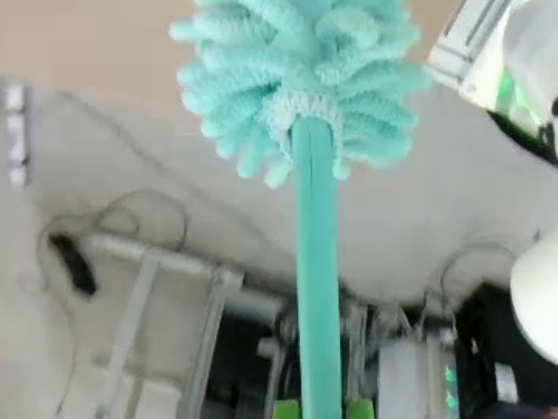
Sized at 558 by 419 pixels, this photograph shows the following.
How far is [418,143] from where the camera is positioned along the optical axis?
5.234ft

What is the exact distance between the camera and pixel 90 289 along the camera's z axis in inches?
90.03

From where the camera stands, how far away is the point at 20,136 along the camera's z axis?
5.807 feet

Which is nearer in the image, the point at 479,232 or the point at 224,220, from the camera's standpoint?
the point at 479,232

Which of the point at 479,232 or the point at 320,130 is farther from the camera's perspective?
the point at 479,232

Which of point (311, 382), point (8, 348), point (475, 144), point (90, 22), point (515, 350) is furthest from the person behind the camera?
point (8, 348)

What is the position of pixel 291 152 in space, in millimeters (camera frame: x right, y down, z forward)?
(3, -14, 140)

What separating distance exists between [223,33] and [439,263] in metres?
1.87

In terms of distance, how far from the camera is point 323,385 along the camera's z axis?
0.408 ft

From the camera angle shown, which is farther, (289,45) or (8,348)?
(8,348)

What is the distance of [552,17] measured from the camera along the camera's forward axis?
53.5 centimetres

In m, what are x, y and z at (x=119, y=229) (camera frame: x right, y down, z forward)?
(-0.595, 0.067, 2.040)

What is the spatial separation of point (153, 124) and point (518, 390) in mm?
1429

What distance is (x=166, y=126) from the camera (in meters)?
1.69

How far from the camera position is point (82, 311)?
244.6cm

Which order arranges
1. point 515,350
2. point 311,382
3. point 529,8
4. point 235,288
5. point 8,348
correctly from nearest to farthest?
point 311,382, point 529,8, point 515,350, point 235,288, point 8,348

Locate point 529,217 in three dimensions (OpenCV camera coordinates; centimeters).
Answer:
(81.1, 1.2, 170.1)

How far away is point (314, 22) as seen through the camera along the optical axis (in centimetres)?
13.5

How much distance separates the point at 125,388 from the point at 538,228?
2188mm

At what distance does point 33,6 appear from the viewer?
1.698 feet

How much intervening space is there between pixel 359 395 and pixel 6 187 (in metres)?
1.51

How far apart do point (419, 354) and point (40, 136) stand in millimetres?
1622

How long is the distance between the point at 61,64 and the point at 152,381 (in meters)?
2.47
